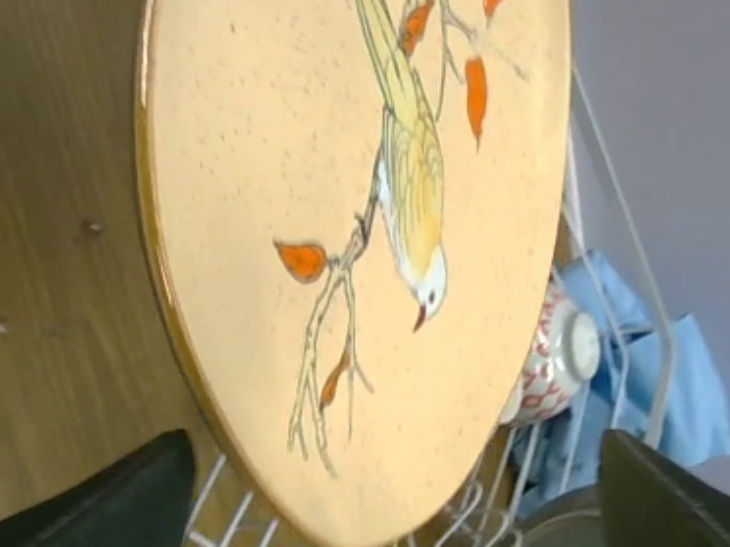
the spot at <599, 173> camera distance: 75.0 cm
lens-to-spot at <57, 253> distance: 31.9 cm
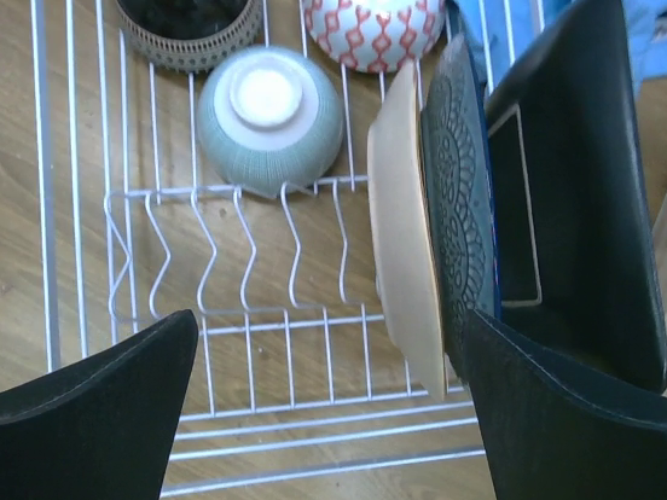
the spot at <220, 317> camera distance: 37.7 cm
lens-to-spot at <295, 42> distance: 39.8 cm
